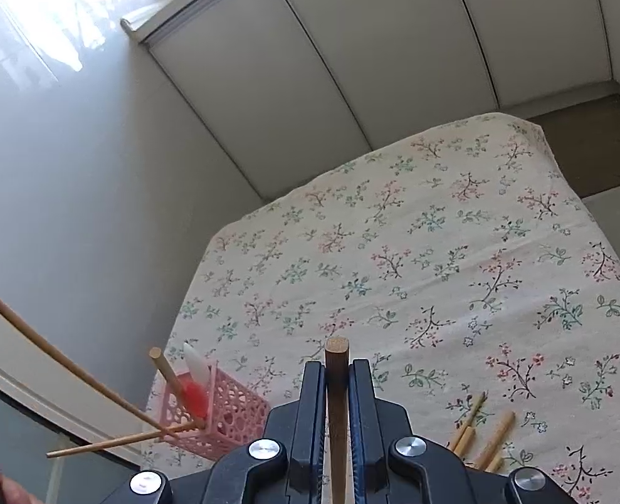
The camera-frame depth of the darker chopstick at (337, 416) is 11.8 centimetres.
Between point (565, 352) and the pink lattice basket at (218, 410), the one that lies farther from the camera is the pink lattice basket at (218, 410).
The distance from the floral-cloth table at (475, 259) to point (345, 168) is 31.1 centimetres.
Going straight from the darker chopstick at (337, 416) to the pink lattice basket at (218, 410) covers 24.7 centimetres.
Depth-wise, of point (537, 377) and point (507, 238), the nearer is point (537, 377).
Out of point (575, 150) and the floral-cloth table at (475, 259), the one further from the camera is point (575, 150).
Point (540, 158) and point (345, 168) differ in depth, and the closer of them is point (540, 158).
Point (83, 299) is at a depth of 58.8 centimetres.
